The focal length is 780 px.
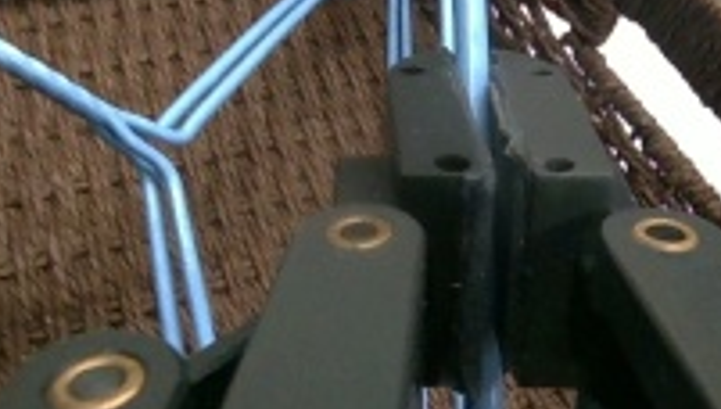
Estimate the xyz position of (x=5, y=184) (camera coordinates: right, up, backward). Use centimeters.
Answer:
(-11.7, 0.7, -26.5)

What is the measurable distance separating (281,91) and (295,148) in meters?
0.030

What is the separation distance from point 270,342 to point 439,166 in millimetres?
34

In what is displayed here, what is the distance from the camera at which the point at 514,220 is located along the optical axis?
0.295ft

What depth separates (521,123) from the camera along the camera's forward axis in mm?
95

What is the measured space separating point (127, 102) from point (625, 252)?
25.3cm

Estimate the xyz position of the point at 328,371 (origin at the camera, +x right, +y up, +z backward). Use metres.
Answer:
(-0.002, -0.013, -0.062)

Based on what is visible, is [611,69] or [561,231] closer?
[561,231]

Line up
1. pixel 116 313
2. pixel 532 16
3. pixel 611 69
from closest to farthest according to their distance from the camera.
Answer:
pixel 116 313 < pixel 611 69 < pixel 532 16

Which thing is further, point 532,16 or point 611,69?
point 532,16

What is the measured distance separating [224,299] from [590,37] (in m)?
0.161

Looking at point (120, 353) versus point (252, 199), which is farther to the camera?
point (252, 199)

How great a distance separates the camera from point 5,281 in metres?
0.246

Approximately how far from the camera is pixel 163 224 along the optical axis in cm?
26.1

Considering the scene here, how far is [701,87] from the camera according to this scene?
0.799ft

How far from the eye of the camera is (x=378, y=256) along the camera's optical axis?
0.249 ft

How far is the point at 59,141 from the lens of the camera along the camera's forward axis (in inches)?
11.04

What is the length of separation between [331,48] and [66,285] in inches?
5.96

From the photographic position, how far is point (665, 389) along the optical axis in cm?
6.4

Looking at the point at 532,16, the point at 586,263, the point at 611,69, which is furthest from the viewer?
the point at 532,16

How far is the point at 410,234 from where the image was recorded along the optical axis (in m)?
0.079

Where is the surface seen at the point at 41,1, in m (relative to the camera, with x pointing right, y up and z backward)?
(-0.126, 0.081, -0.317)
